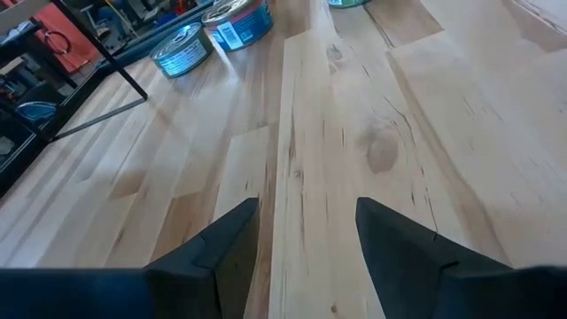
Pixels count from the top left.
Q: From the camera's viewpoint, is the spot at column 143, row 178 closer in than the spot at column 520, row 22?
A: no
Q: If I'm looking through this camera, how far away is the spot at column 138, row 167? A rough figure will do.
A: 27 cm
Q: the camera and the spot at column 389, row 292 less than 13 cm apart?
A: yes
